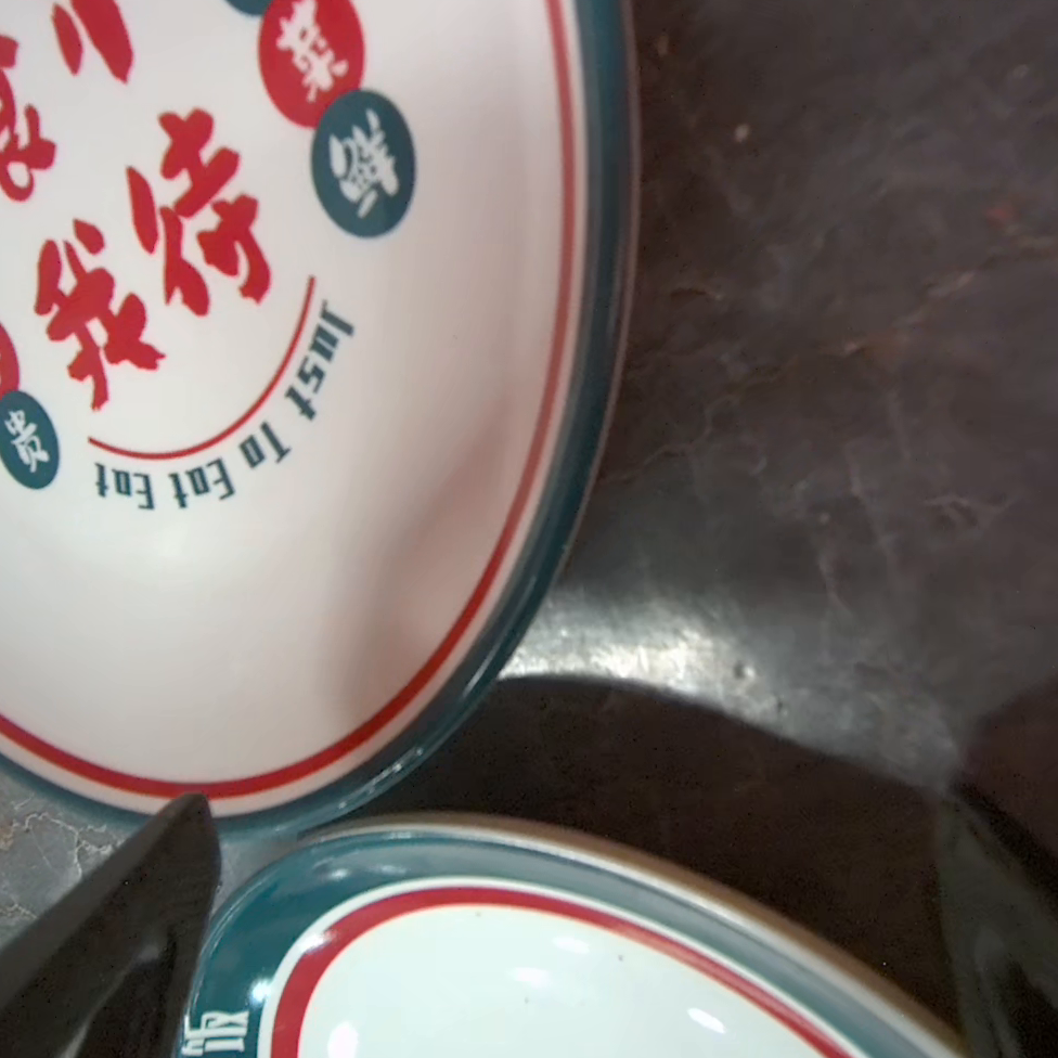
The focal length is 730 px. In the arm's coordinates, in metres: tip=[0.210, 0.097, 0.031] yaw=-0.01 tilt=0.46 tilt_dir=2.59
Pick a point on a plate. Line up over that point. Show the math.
Plate: at (130, 111)
Where the gripper would land: (618, 749)
Gap right in the image ~ -0.079 m
Gap up in the image ~ 0.089 m
Image right, in the arm's axes = (cos(yaw), sin(yaw)) = (cos(-0.01), sin(-0.01)) = (1.000, -0.010)
Image up, in the arm's axes = (-sin(yaw), cos(yaw)) = (0.010, 1.000)
Move = gap right * image right + gap up * image up = -0.079 * (1.000, -0.010) + 0.089 * (0.010, 1.000) = (-0.078, 0.090) m
Target = tip + move = (0.210, 0.097) + (-0.078, 0.090) = (0.132, 0.187) m
Length of the move = sqrt((-0.078)**2 + 0.090**2) = 0.119 m
Lined up before moving (within 0.02 m)? 0.119 >= 0.02, so no
